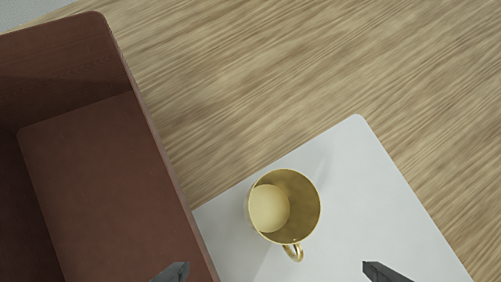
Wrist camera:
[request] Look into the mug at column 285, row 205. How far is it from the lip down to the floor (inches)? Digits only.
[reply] 4.3
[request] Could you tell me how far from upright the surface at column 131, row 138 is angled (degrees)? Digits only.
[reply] 90
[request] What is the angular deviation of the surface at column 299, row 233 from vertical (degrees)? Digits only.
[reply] 3
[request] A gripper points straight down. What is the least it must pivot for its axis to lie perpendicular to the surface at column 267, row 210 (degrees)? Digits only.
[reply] 0
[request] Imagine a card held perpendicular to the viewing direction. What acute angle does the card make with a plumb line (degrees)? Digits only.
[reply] 73
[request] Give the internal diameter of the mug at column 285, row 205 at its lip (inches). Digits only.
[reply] 3.6
